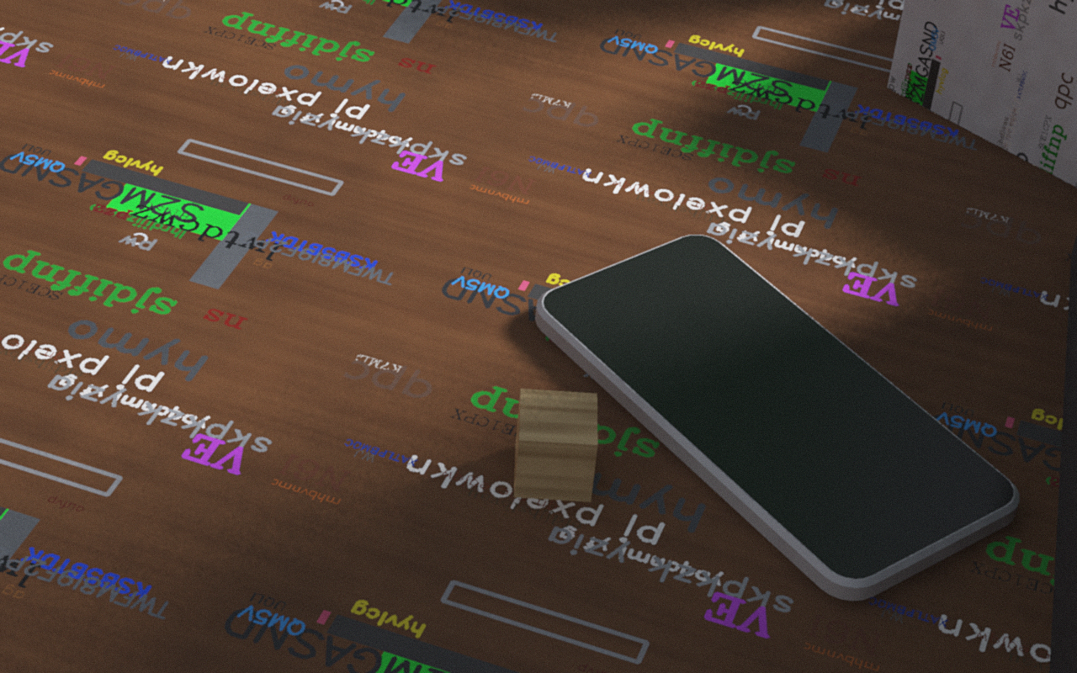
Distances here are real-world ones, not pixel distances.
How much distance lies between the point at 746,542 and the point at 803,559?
0.062 ft

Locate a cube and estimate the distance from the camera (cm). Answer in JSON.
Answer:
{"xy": [555, 445], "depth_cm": 64.5}

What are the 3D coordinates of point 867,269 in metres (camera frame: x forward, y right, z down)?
(0.752, 0.106, -0.022)

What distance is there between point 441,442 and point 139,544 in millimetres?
93

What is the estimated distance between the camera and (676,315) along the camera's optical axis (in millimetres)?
714

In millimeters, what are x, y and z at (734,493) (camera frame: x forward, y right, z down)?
(656, 55, 44)

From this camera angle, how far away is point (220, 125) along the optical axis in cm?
78.7

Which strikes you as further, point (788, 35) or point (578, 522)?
point (788, 35)

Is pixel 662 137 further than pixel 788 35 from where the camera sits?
No

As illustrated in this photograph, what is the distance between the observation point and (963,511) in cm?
65.5

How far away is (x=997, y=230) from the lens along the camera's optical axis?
77.4 centimetres

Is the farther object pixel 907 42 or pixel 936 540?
pixel 907 42

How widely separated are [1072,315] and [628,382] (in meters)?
0.148

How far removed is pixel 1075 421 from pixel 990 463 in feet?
0.096

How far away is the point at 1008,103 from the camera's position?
799 mm

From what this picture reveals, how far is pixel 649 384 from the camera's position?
687 mm

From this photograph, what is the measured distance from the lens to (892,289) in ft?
2.443

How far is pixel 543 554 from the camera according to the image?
0.642 m
